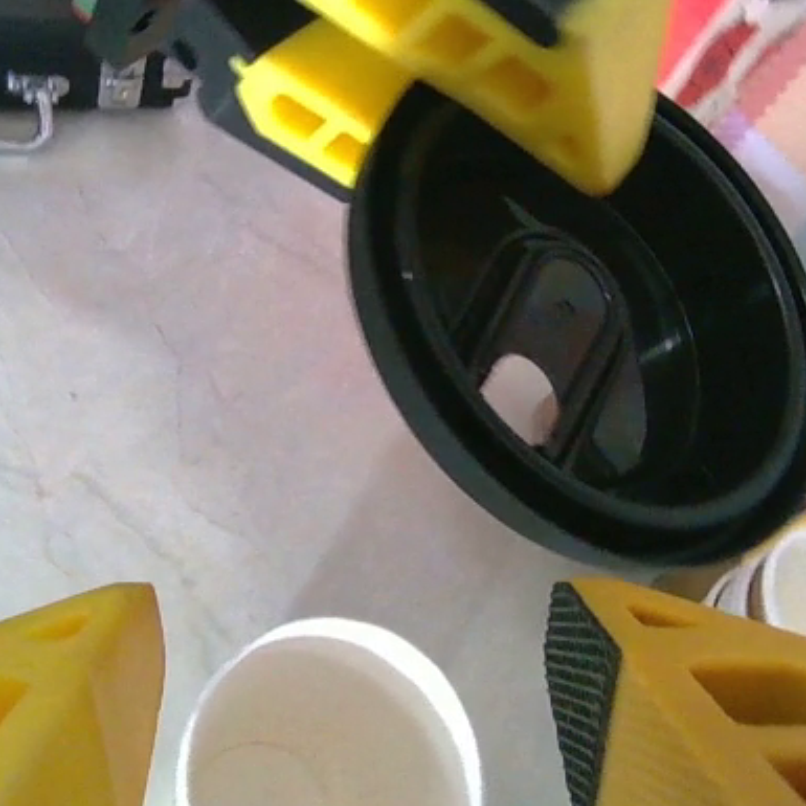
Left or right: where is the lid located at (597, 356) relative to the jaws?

Should be right.

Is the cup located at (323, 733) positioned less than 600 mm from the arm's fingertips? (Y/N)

Y

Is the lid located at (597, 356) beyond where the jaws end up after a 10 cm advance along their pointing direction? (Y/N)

N

